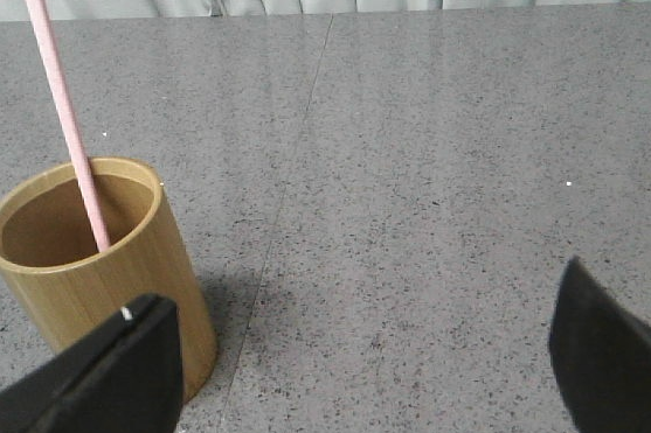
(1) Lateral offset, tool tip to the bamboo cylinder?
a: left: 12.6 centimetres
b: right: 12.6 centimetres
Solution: a
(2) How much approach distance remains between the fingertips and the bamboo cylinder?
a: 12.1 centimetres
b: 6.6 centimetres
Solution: a
